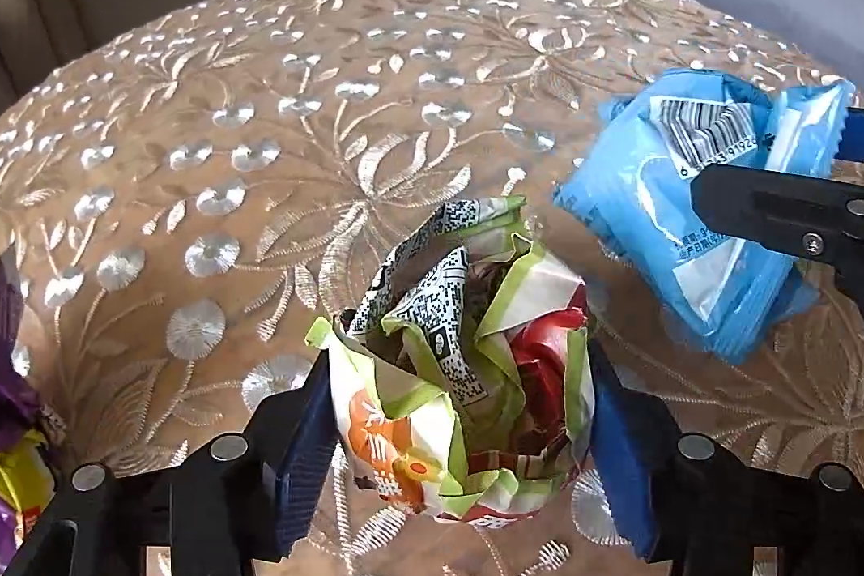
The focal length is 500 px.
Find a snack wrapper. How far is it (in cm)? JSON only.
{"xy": [457, 296], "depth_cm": 9.9}
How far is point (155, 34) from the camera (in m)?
0.341
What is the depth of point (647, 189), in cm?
12.8
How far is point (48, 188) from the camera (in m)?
0.209
